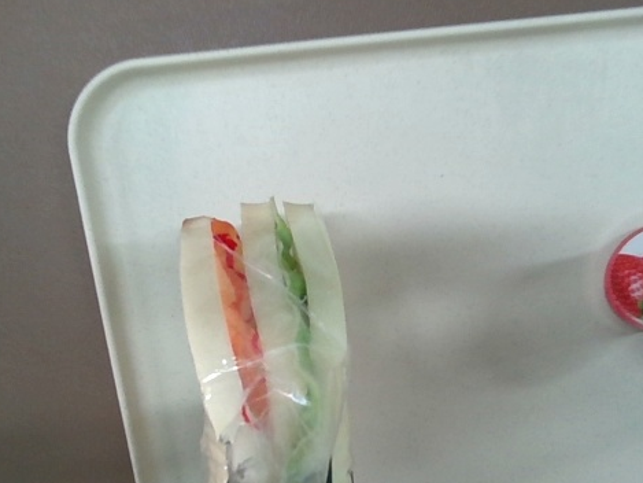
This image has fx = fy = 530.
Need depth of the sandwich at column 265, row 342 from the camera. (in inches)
5.6
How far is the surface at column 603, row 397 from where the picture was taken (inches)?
10.2
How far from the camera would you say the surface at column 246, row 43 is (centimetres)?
23.4
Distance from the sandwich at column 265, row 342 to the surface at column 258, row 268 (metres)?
0.024
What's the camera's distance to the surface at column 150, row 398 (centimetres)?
25.0
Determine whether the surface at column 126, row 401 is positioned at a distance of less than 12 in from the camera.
Yes.
